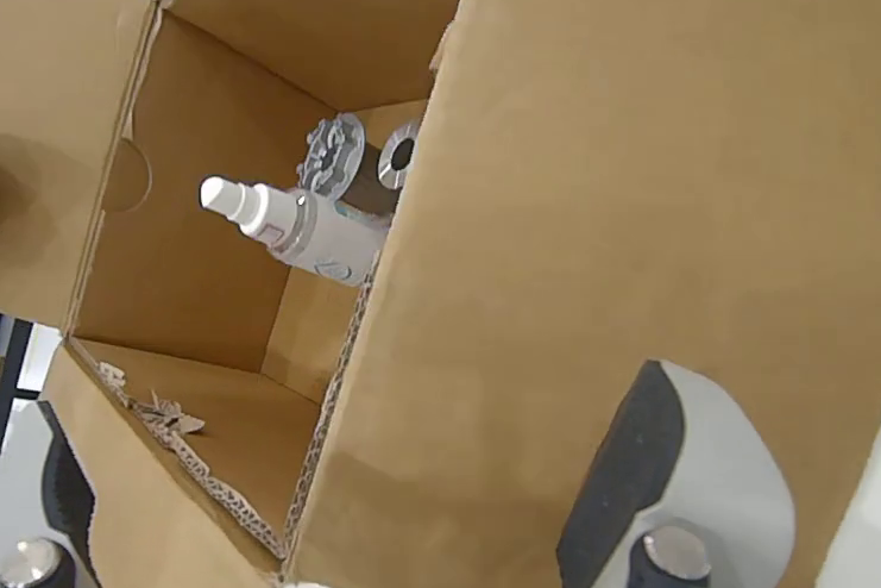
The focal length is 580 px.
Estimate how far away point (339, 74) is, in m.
0.400
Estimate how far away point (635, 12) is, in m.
0.142
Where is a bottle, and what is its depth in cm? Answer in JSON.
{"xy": [296, 223], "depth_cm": 30.0}
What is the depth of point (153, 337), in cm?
43.6
